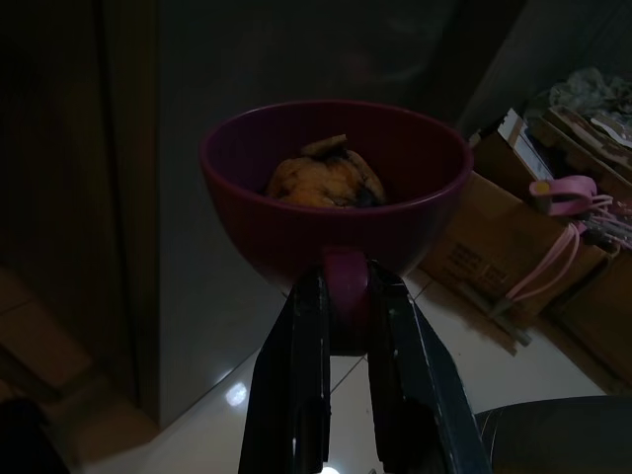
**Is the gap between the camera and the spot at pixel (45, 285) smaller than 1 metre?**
Yes.

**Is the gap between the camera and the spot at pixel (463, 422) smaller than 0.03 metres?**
No.

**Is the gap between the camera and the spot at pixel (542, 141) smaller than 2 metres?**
Yes.

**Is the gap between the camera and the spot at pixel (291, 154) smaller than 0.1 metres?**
No.

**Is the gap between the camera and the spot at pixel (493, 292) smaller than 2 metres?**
Yes.

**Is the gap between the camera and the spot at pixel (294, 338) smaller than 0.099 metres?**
Yes.

